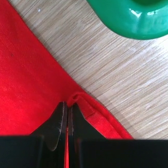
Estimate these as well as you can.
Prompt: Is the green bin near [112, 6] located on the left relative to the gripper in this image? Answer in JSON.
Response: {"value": false}

